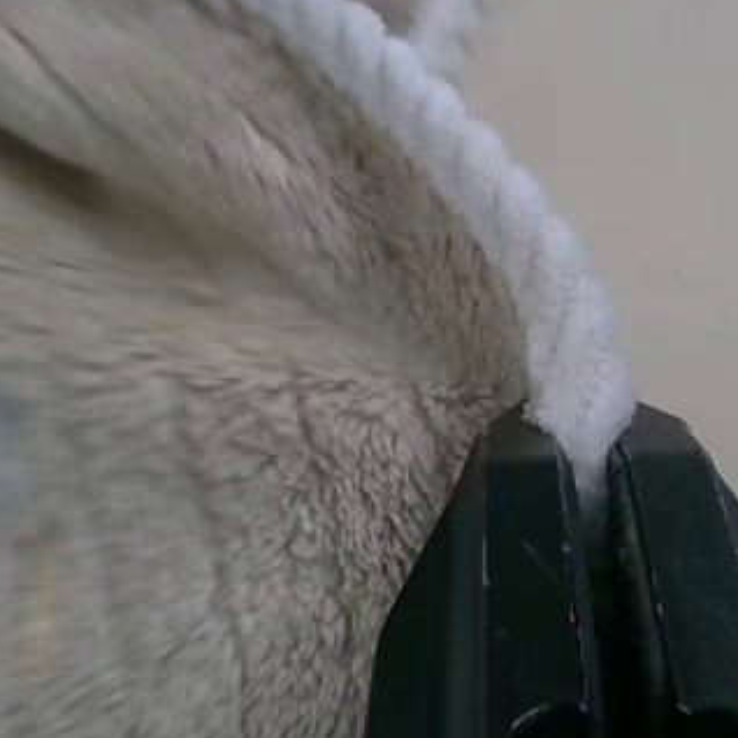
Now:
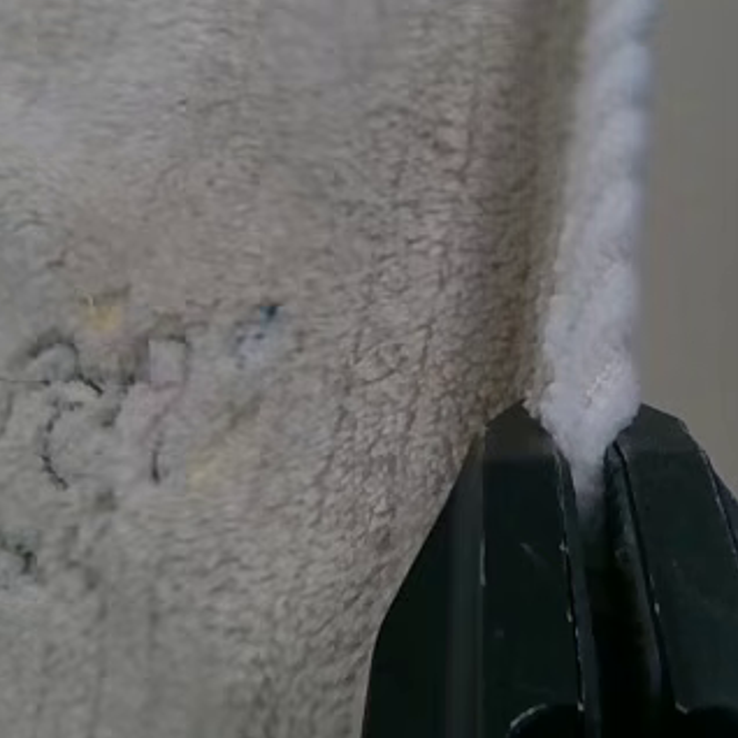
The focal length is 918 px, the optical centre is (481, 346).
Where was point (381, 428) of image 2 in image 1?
moved
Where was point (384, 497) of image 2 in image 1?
moved
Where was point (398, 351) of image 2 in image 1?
moved
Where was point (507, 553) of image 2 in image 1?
on the gripper
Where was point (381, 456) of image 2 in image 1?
moved
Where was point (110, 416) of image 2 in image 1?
moved
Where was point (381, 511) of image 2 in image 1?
moved
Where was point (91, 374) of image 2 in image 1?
moved
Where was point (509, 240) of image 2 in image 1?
moved
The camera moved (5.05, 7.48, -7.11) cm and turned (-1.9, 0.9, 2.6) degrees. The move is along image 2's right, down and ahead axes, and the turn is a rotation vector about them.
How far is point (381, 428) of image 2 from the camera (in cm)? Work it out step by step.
In image 1: it moved, so can't triangulate
Depth by eye ≈ 10.2 cm
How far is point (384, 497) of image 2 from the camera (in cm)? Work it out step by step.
In image 1: it moved, so can't triangulate
Depth by eye ≈ 9.7 cm
